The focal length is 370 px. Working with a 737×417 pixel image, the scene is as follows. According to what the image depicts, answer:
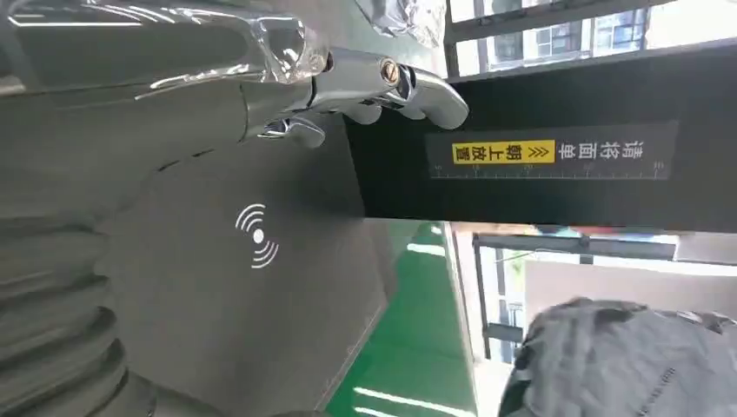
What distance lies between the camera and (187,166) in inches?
9.85
